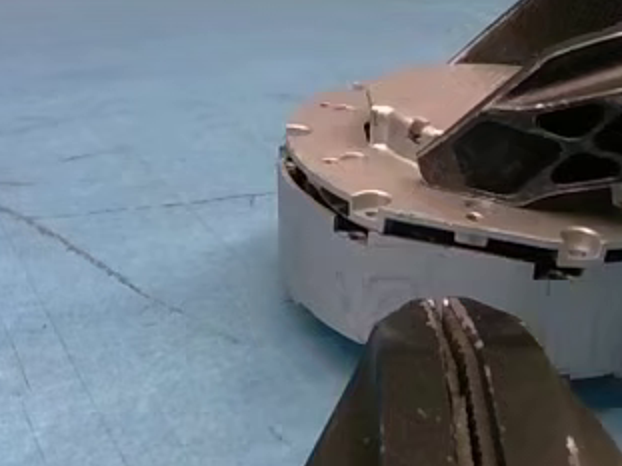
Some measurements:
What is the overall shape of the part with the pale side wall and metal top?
A short, wide cylinder

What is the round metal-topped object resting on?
It is resting on a scuffed blue surface.

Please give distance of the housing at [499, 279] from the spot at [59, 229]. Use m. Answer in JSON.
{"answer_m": 0.121}

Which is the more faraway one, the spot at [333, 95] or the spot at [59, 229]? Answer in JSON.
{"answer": "spot at [59, 229]"}

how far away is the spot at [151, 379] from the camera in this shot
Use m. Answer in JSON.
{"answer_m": 0.151}

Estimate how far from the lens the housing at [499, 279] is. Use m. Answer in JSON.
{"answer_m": 0.131}

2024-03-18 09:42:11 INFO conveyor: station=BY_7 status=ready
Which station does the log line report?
BY_7

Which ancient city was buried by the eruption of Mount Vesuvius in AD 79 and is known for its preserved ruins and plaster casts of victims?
Pompeii

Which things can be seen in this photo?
A round metal-topped part with a pale side, a dark frame with cut-out openings, a dark grooved gripper tip and a marked blue surface.

